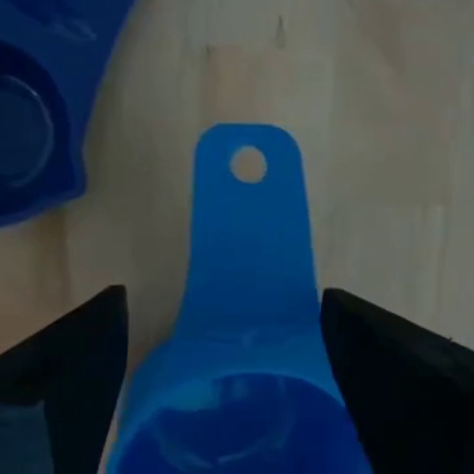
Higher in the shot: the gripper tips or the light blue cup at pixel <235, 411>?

the gripper tips

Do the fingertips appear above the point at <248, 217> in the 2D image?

no

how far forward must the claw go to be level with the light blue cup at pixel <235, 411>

about 35 mm

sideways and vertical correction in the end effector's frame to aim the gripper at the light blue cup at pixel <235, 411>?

right 5 mm; down 63 mm

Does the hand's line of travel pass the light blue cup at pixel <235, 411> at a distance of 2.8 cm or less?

no

